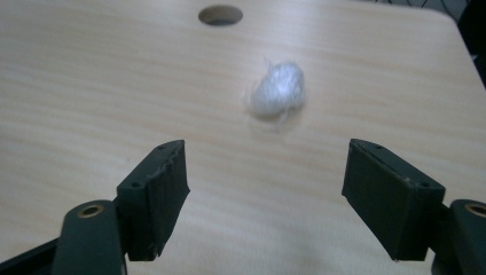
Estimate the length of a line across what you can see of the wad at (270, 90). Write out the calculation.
Real span ≈ 4.4 cm
Edge pixels: (250, 95), (304, 84)
Apparent span = √((304 - 250)² + (95 - 84)²) = 55 px
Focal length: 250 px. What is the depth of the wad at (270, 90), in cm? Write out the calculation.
Depth = focal length × real span / apparent span = 250 × 4.4 / 55 = 20.0 cm
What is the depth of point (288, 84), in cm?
18.9
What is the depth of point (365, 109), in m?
0.19
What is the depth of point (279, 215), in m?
0.14
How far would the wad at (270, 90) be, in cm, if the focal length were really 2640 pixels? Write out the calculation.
Depth = focal length × real span / apparent span = 2640 × 4.4 / 55 = 211.2 cm
